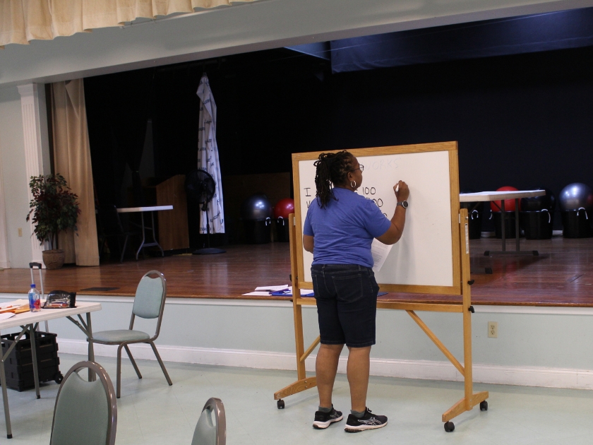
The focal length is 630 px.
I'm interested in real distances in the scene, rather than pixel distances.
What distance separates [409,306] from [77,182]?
5783mm

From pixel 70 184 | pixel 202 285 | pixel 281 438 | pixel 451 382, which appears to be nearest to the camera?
pixel 281 438

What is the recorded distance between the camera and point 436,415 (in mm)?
3269

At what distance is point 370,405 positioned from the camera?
11.5ft

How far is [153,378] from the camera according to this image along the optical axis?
14.4ft

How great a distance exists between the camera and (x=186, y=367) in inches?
184

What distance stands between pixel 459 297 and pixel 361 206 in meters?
1.52

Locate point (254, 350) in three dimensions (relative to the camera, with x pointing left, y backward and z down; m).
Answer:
(0.30, -4.53, 0.92)

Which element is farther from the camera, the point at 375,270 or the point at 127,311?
the point at 127,311

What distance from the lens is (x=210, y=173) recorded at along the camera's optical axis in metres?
8.71

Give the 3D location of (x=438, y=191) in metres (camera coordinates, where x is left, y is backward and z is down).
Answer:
(-0.73, -3.21, -0.16)

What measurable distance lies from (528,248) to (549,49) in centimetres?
319

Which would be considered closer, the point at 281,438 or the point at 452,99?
the point at 281,438

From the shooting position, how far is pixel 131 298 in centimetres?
510

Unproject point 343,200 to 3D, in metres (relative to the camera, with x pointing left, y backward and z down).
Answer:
(-0.23, -3.04, -0.11)

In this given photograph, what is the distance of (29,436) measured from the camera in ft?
11.2

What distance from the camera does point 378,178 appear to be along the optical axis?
3.37 meters

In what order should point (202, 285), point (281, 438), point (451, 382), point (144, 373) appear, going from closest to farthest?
1. point (281, 438)
2. point (451, 382)
3. point (144, 373)
4. point (202, 285)

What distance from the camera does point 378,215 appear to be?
302 cm

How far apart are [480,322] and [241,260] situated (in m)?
4.27

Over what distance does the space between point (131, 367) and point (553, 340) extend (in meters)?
2.99

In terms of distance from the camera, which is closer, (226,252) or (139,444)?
(139,444)

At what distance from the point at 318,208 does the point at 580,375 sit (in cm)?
185
